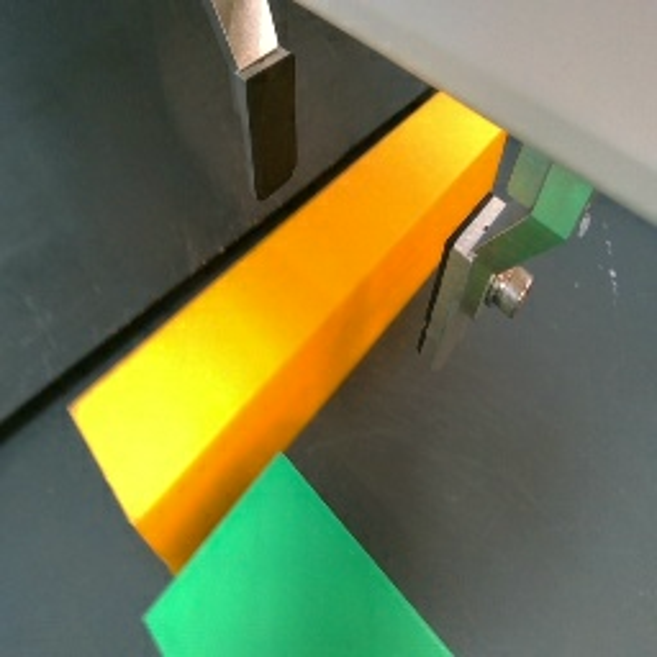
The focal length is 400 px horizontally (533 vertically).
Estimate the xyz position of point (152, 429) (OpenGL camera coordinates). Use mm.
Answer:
(-47, -21, -112)

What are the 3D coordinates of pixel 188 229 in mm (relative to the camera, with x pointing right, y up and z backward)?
(-60, 35, -183)

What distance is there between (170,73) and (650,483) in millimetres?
226

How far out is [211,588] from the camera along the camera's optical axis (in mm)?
97

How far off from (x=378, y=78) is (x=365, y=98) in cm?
1.6

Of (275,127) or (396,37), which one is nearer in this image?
(396,37)

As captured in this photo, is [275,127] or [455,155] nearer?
[275,127]

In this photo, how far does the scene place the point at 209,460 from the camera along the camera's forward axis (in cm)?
11.2

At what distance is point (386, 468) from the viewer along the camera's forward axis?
144mm

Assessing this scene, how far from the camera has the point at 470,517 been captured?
0.442ft

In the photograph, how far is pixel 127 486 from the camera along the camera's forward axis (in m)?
0.104

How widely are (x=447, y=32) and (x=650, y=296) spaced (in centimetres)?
17.9

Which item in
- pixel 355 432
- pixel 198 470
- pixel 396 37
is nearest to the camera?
pixel 396 37

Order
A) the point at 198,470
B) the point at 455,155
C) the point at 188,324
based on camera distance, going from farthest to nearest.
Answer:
the point at 455,155, the point at 188,324, the point at 198,470

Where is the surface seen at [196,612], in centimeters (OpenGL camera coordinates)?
(-3.0, -5.0, -9.5)

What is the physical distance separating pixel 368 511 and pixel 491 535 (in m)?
0.041

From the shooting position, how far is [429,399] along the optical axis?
158 mm

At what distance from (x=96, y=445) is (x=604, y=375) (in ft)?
0.606

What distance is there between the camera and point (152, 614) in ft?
0.310

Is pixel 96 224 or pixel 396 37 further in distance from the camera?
pixel 96 224

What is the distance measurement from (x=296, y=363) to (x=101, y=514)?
8.0 cm

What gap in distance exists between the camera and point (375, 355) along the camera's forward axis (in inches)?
6.66

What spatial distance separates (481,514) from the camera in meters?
0.135
